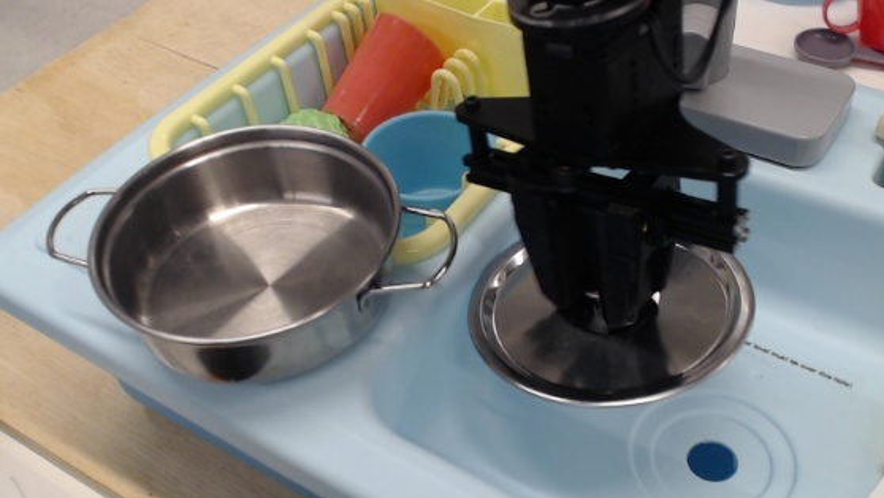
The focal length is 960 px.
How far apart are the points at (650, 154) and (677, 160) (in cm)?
0.9
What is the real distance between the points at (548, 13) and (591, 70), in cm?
2.1
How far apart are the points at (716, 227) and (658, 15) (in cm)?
6.4
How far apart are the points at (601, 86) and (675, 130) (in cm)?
3.2
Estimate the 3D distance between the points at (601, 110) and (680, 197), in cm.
3.9
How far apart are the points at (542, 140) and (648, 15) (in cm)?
4.8
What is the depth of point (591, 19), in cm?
25.3
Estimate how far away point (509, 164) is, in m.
0.320
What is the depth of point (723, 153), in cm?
27.4
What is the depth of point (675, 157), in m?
0.275
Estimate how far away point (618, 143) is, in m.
0.282
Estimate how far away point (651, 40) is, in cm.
28.1
